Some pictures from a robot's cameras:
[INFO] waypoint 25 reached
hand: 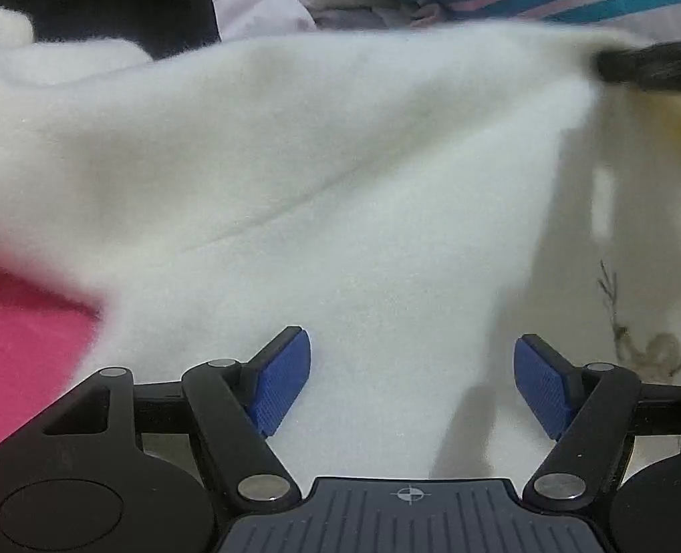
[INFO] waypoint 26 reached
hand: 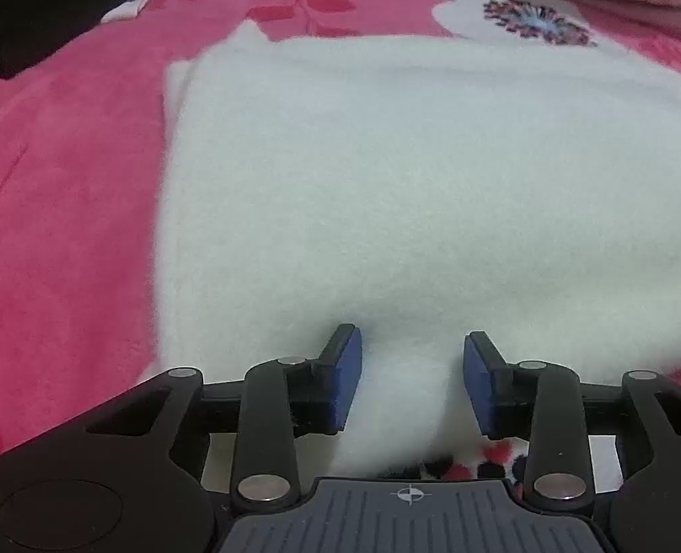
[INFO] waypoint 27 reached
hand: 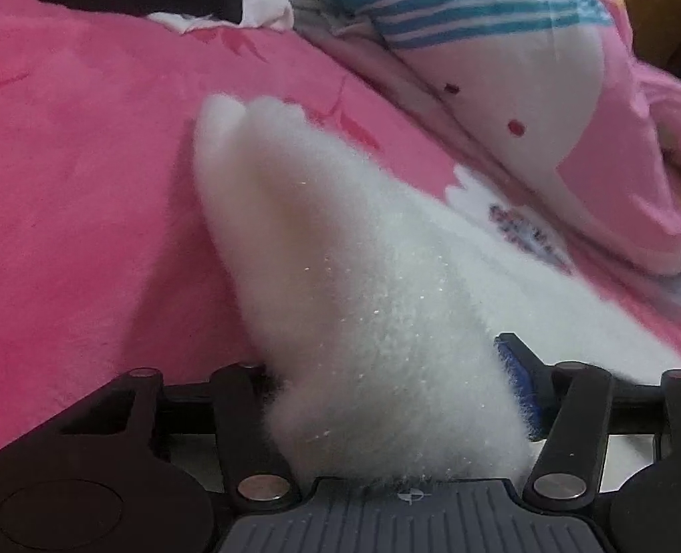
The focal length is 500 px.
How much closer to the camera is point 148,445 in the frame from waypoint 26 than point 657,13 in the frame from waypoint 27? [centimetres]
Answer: 192.8 cm.
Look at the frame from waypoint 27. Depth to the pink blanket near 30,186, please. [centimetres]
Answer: 13.7 cm.
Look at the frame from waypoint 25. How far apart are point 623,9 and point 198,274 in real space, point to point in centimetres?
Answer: 31.6 cm.
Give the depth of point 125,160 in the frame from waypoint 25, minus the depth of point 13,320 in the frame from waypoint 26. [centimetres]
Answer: -2.5 cm.
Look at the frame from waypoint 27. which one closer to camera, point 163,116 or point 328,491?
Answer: Point 328,491.
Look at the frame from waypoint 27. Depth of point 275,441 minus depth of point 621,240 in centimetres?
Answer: -50.0 cm.
